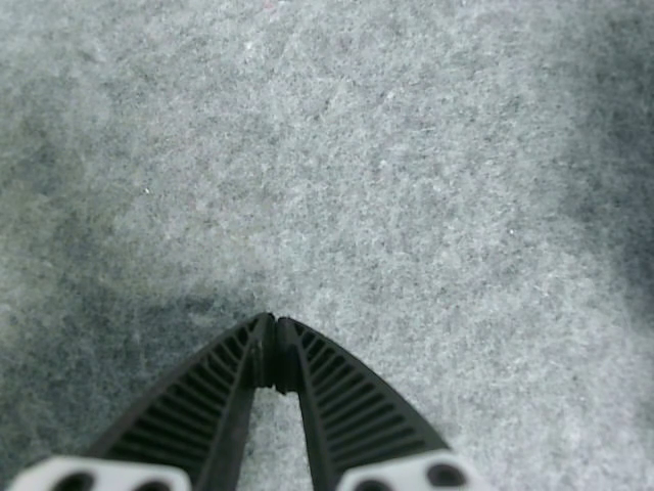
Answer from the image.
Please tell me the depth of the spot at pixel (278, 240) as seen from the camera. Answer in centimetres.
Approximately 14.7 cm.
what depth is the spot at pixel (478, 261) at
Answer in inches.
Approximately 5.7 in.
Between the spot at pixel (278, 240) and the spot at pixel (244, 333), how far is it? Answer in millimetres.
Approximately 37 mm.
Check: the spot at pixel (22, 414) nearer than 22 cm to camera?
Yes.
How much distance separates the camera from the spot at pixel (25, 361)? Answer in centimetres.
Approximately 14.2 cm.
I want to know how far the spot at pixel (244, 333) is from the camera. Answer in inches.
Approximately 4.7 in.
